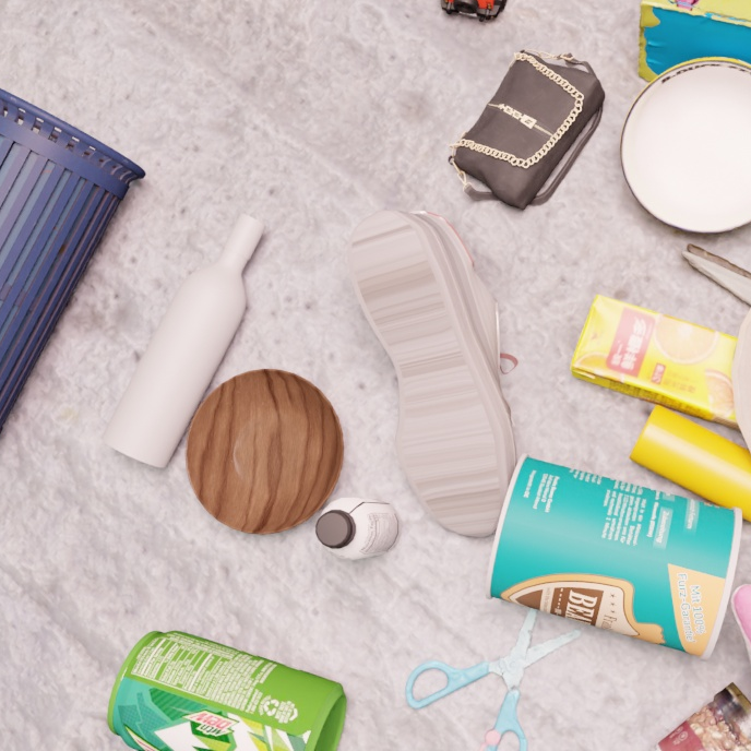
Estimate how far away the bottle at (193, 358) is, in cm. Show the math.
Edges: (255, 218), (130, 458)
Physical span ≈ 20.2 cm
Span in the image = sqrt((255 - 130)^2 + (458 - 218)^2) = 271 px
Focal length ≈ 1000 px
Depth = focal length * physical span / span in the image = 1000 * 20.2 / 271 = 74.5 cm
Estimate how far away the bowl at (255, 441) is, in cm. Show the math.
Edges: (264, 368), (264, 534)
Physical span ≈ 12.2 cm
Span in the image = 534 - 368 = 166 px
Depth = focal length * physical span / span in the image = 1000 * 12.2 / 166 = 73.5 cm
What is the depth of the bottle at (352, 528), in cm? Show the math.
Edges: (314, 528), (399, 528)
Physical span ≈ 5.7 cm
Span in the image = 399 - 314 = 85 px
Depth = focal length * physical span / span in the image = 1000 * 5.7 / 85 = 67.1 cm
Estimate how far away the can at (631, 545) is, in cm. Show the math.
Edges: (497, 525), (731, 587)
Physical span ≈ 15.8 cm
Span in the image = sqrt((731 - 497)^2 + (587 - 525)^2) = 242 px
Depth = focal length * physical span / span in the image = 1000 * 15.8 / 242 = 65.3 cm
